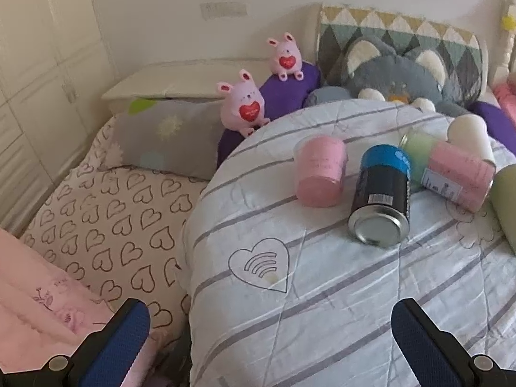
Input: To pick up the pink cup, how wide is it across, in inches? Just the number.
Output: 2.2
Input: which one closer to camera, the blue can or the pink cup?
Output: blue can
Input: Find the distance between the heart-patterned mattress @ x=294, y=351 and the camera. [inches] Just the number.
Output: 9.3
Input: How long is it, the pink cup, in inches? Just the number.
Output: 3.3
